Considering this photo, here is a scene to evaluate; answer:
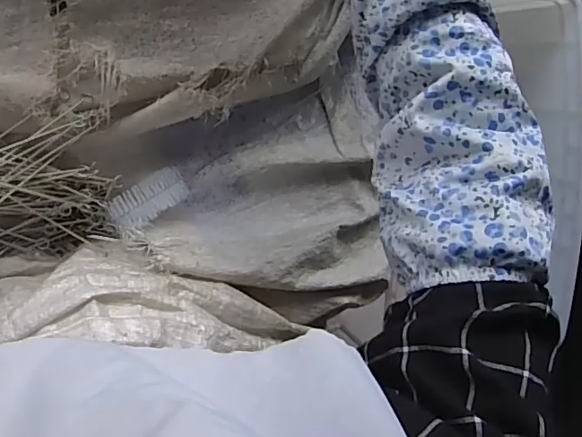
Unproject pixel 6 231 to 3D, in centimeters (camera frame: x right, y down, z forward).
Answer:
(-23.6, 1.3, 41.7)

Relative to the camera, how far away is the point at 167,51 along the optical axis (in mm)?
440

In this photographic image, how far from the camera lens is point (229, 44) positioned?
0.453 meters

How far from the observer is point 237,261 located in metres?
0.471

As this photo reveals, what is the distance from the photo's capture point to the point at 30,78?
38.8 centimetres

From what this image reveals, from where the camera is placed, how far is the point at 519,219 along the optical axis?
26.7cm

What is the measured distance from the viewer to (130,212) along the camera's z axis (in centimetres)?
47.7

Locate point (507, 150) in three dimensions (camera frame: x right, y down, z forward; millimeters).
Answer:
(119, -33, 280)

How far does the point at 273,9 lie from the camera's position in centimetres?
45.8

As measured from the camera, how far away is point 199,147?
512 millimetres

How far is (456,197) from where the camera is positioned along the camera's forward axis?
0.919 ft

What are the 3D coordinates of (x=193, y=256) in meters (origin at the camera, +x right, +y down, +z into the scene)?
(-0.081, 0.031, 0.454)
